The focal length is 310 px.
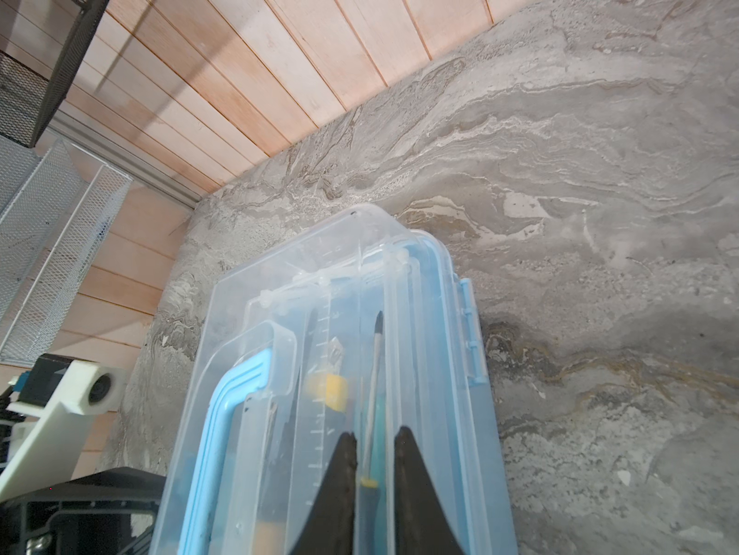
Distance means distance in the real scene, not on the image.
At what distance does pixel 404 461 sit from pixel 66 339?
75.7cm

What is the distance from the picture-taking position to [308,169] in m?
0.45

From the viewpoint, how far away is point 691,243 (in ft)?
0.55

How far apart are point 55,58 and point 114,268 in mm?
347

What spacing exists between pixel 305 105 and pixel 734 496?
56.0 cm

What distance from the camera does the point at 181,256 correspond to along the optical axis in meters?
0.65

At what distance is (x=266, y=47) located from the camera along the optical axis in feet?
1.40

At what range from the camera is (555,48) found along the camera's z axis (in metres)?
0.27

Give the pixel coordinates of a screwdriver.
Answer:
[376,355]

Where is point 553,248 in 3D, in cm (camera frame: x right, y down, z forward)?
(12.4, -1.8, 20.8)

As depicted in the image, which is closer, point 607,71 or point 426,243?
point 426,243

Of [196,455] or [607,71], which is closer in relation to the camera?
[196,455]

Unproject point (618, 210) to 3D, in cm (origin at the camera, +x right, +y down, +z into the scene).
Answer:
(15.6, -3.9, 19.3)

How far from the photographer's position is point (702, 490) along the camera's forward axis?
0.14 meters

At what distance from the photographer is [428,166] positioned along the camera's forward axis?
0.31 m

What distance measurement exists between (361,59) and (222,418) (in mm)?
438

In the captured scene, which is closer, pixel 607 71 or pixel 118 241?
pixel 607 71

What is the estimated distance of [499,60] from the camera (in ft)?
0.98
